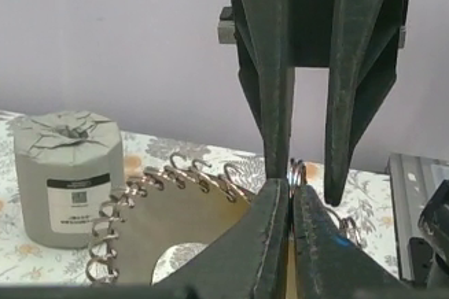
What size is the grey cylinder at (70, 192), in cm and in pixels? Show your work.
True size ≈ 14.5 cm
Endpoints: (65, 113), (75, 247)
Size in the image = √((75 − 65)² + (247 − 113)²) = 134 px
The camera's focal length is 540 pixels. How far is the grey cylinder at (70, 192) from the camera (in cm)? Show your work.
Distance from the camera = focal length × true size / size in the image = 540 × 14.5 / 134 = 58.4 cm
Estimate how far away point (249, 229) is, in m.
0.104
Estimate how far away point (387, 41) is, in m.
0.205
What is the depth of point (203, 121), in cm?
81.1
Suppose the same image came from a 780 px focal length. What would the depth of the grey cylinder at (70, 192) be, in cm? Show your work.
Distance from the camera = focal length × true size / size in the image = 780 × 14.5 / 134 = 84.4 cm
